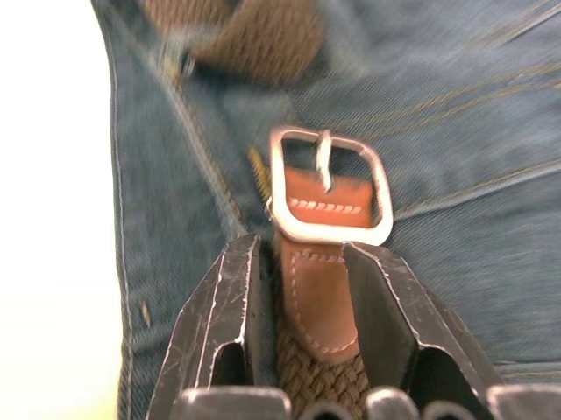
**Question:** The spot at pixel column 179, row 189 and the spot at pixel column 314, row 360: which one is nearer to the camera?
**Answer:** the spot at pixel column 314, row 360

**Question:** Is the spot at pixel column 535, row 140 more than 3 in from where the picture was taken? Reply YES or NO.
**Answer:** YES

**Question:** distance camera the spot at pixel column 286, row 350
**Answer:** about 3.7 in

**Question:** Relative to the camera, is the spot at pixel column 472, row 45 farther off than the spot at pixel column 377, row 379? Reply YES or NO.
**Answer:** YES

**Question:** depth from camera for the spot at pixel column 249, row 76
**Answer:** about 5.5 in

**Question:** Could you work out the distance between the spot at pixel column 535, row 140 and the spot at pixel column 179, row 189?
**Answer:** about 5.6 in

